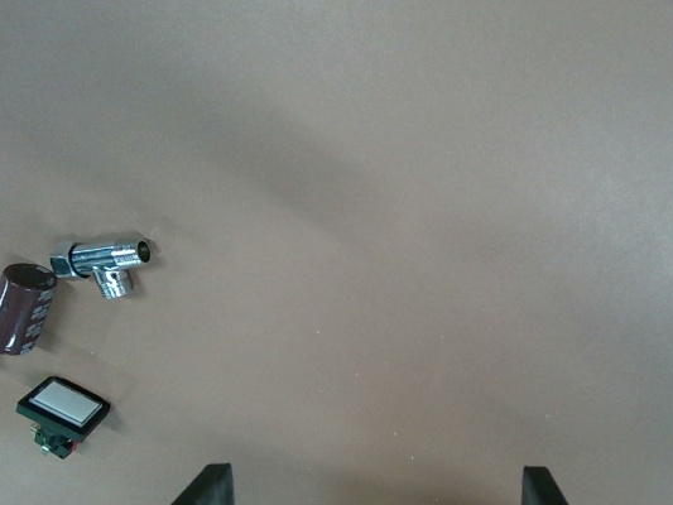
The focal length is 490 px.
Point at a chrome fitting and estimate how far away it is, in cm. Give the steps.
Position in the image: (104, 263)
Edge pixels: (55, 273), (139, 265)
Size in pixels = √((139 − 55)² + (273 − 265)²) = 84 px
Actual size ≈ 5.4 cm
Depth = focal length × actual size ÷ size in pixels = 490 × 5.4 ÷ 84 = 31.5 cm
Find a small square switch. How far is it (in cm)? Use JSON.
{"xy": [61, 409], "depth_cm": 35.7}
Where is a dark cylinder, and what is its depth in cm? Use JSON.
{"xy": [25, 306], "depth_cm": 32.7}
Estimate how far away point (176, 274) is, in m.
0.34
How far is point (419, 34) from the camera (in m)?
0.28
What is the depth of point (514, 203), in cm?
30.9
